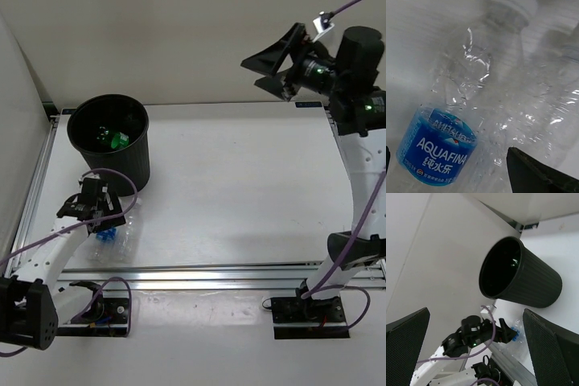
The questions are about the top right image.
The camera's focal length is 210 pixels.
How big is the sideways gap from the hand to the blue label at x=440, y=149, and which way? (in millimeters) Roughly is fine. 5 mm left.
